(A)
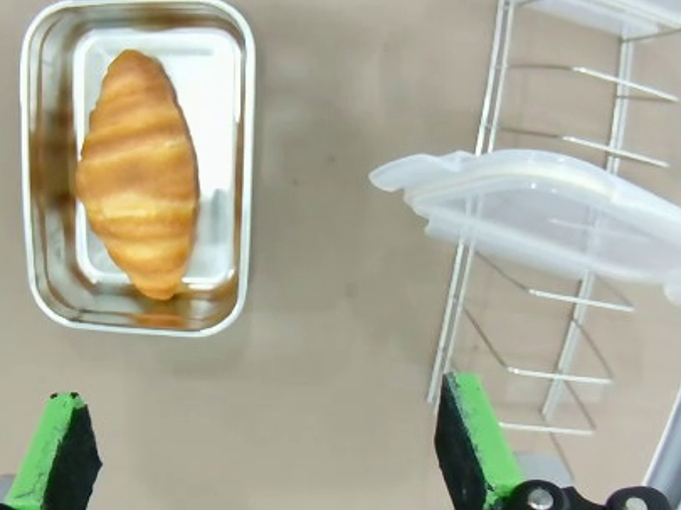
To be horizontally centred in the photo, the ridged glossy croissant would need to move right.
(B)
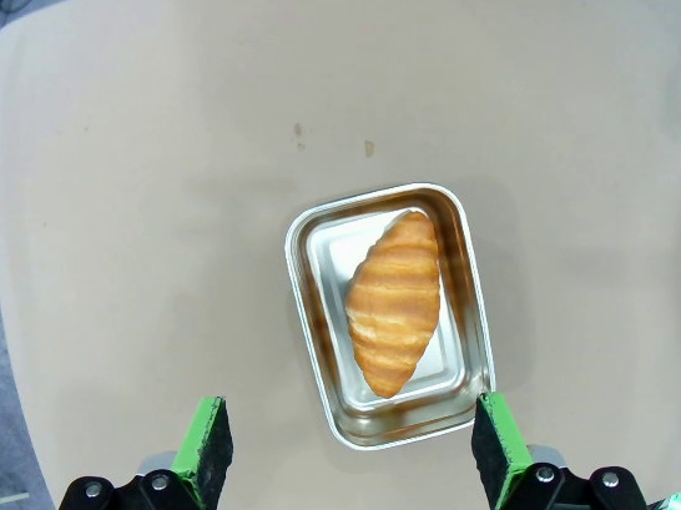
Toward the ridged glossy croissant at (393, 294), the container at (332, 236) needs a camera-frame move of 1.7 inches to the right, 1.8 inches down and 1.4 inches back.
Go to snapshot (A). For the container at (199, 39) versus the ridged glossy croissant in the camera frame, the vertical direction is up.
